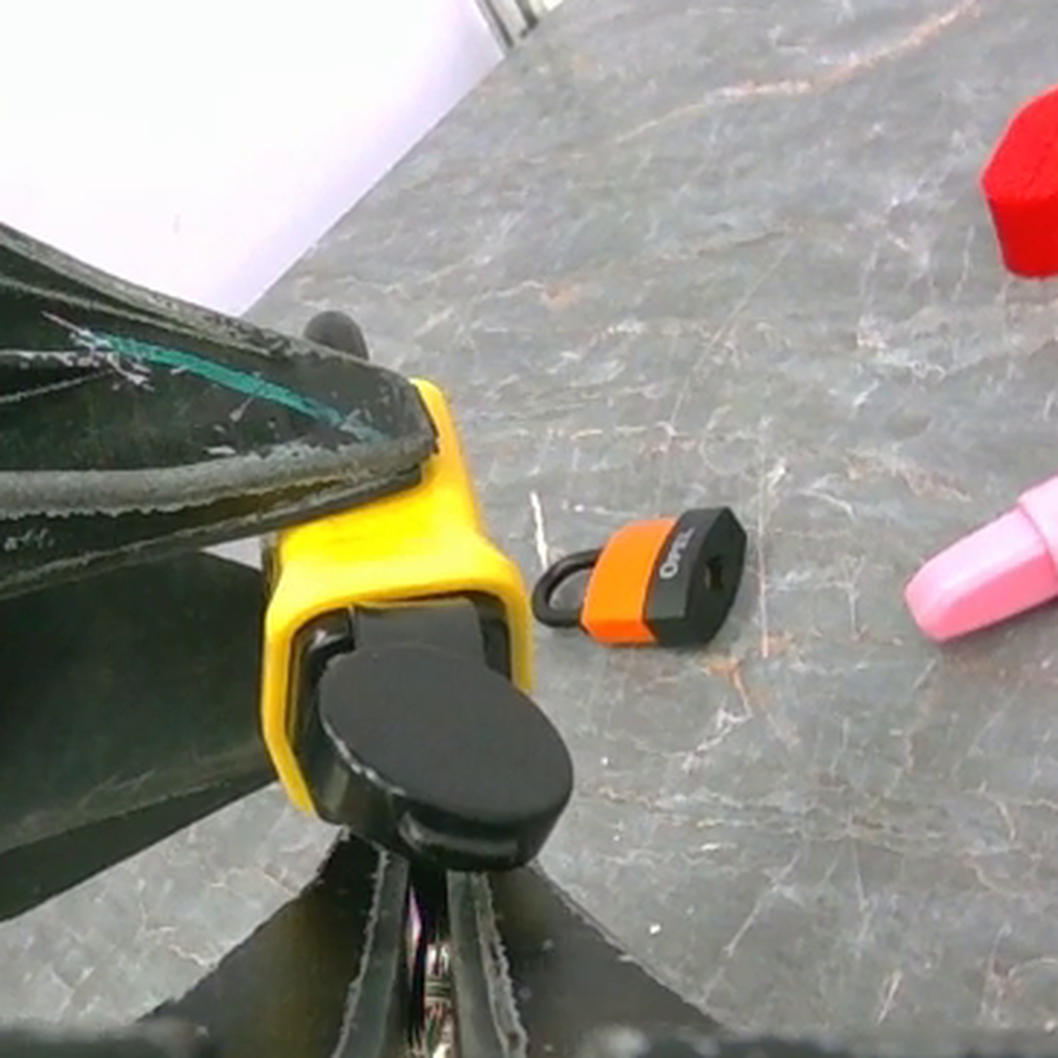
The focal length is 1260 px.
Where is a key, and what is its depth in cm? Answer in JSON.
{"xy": [440, 748], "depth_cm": 11.3}
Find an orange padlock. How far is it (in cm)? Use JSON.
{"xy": [658, 576], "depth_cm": 38.7}
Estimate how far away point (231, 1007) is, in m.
0.080
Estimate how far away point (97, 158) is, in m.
0.761
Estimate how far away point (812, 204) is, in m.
0.516
